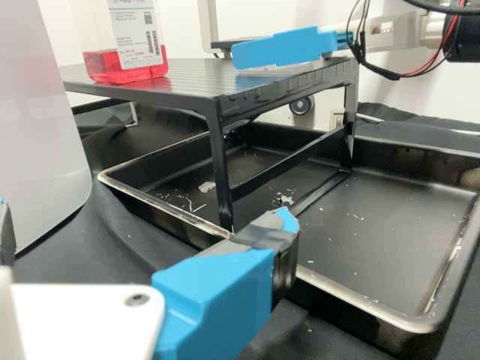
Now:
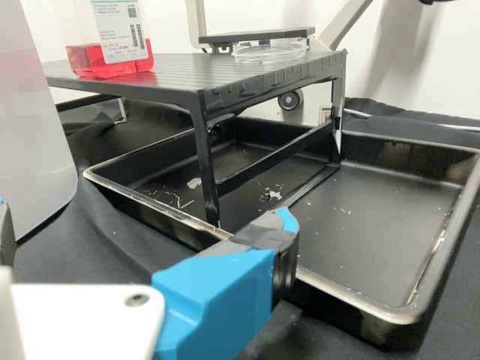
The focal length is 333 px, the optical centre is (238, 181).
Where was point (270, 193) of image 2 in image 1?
[282, 197]
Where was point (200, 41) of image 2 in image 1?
[212, 46]
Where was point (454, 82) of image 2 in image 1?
[467, 87]
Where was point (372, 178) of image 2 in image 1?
[385, 183]
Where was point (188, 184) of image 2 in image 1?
[200, 187]
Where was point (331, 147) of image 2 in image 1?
[343, 152]
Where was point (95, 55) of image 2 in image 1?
[112, 61]
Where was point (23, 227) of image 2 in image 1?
[40, 228]
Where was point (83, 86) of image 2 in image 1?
[100, 91]
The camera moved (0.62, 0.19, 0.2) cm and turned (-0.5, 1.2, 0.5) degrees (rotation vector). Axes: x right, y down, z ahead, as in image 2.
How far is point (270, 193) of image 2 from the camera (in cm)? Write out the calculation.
In image 1: (282, 197)
Lens distortion: small
Corrected for the turn = (282, 197) rotated by (0.5, -1.2, -0.5) degrees = (275, 194)
Shift in x = 275 - 270 = 5 px, too small to triangulate
Depth: about 40.9 cm
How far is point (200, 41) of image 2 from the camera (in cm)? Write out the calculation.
In image 1: (212, 46)
Lens distortion: small
Corrected for the turn = (212, 46) rotated by (0.5, -1.2, -0.5) degrees = (204, 43)
Shift in x = 204 - 200 = 4 px, too small to triangulate
Depth: about 60.2 cm
